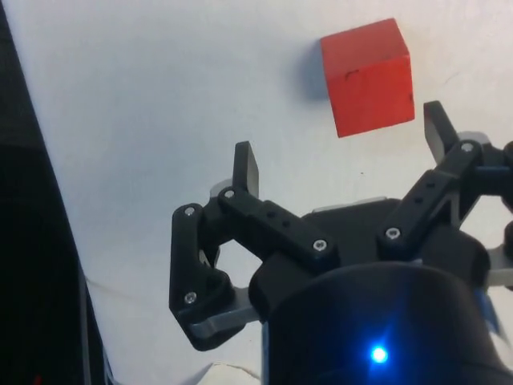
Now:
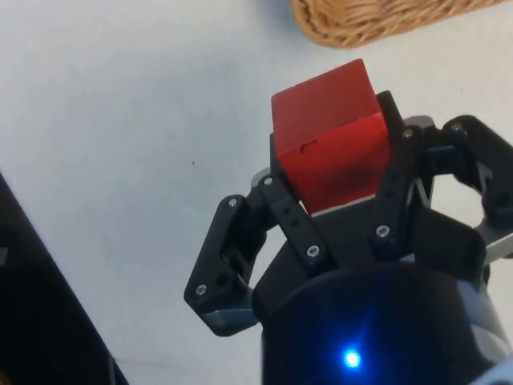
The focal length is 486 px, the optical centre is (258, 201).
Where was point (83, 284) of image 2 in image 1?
[66, 140]
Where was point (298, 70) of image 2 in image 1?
out of view
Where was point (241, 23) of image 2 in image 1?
out of view
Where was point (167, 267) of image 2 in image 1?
[190, 139]
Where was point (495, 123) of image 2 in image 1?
out of view
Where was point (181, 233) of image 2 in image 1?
[227, 92]
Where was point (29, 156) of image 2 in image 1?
out of view
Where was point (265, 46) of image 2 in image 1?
out of view
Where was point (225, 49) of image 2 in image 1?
out of view
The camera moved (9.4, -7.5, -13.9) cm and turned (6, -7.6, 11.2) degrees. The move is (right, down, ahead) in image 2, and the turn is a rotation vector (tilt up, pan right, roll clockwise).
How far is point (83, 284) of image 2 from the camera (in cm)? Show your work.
Match in image 1: (66, 140)
Lens distortion: small
Without the rotation = (66, 140) rotated by (-6, 7.6, -11.2) degrees = (135, 223)
Parallax in y = 223 - 284 = -61 px
Pixels from centre = 223 - 201 = 22 px
Depth = (focal length * move down - pixels from centre * move ahead) / parallax = (486 * (-7.5) - 22 * (-13.9)) / (-61) = (-3645 - (-305.8)) / (-61) = -3339.2 / (-61) = 54.7 cm
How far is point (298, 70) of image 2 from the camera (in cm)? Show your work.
Match in image 1: out of view, so can't triangulate
Estimated depth: about 39.8 cm
